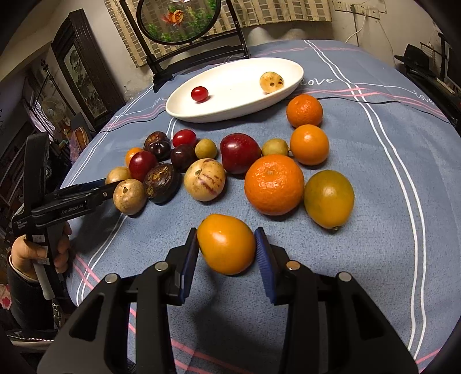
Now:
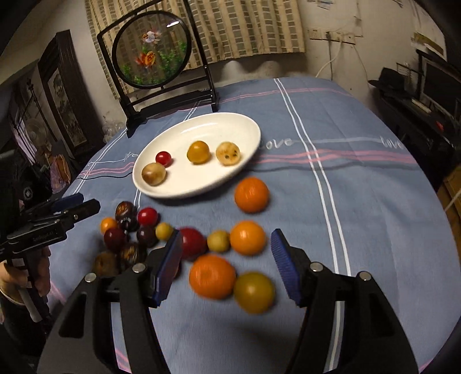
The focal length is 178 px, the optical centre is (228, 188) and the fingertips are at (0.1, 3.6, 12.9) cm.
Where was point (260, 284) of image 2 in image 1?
[340, 185]
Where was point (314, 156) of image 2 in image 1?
[357, 92]
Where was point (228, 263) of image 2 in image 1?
[296, 161]
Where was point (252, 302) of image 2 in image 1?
[331, 208]
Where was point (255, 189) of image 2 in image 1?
[311, 102]
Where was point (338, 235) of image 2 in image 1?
[395, 157]
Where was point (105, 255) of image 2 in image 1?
[129, 182]
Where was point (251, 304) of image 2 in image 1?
[328, 211]
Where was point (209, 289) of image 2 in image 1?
[275, 194]
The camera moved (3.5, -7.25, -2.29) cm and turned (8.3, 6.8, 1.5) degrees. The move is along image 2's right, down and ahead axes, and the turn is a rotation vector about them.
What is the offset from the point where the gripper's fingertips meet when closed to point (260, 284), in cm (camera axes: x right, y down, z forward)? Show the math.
In image 1: (340, 185)
Lens distortion: too large to triangulate
Estimated depth: about 13.1 cm
Right of the camera: about 2.7 cm
Down from the camera: about 8.1 cm
From the fingertips = (right, down, depth) - fingertips = (2.7, 8.1, 13.1) - (0.1, 3.6, 12.9) = (2.6, 4.5, 0.2) cm
Between the fingers? no
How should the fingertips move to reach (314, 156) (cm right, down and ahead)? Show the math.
In image 1: (357, 92)
Lens distortion: too large to triangulate
Estimated depth: about 25.5 cm
Right of the camera: about 13.6 cm
Down from the camera: about -5.0 cm
From the fingertips = (right, down, depth) - fingertips = (13.6, -5.0, 25.5) - (0.1, 3.6, 12.9) = (13.5, -8.6, 12.6) cm
Between the fingers? no
